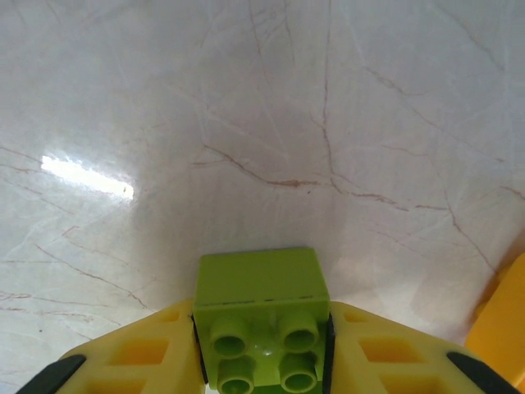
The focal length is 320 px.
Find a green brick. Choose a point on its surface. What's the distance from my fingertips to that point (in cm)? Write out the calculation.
Where the fingertips would meet: at (263, 319), depth ≈ 9.3 cm
Green brick: at (261, 305), depth ≈ 7.3 cm
Forward = object depth - fingertip depth = 7.3 - 9.3 = -2.0 cm
Right of the fingertips ≈ -0.1 cm
Down from the fingertips ≈ -1.1 cm
Straight-line distance = √(forward² + right² + down²) = √((-2.0)² + (-0.1)² + (-1.1)²) = 2.3 cm
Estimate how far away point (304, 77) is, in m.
0.07
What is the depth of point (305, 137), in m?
0.07
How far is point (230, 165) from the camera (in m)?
0.08
